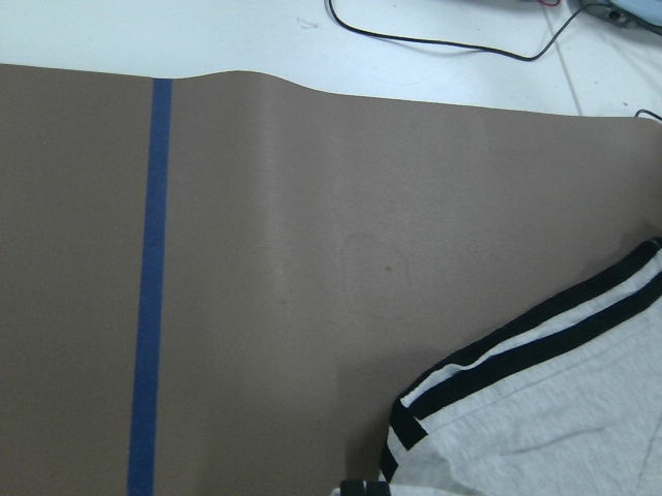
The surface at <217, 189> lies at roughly 25.7 centimeters from the camera.
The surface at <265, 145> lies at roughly 27.5 centimeters from the camera.
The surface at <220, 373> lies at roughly 22.1 centimeters from the camera.
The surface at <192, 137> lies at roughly 26.5 centimeters from the camera.
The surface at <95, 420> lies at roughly 20.2 centimeters from the camera.
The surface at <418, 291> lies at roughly 26.2 centimeters from the camera.
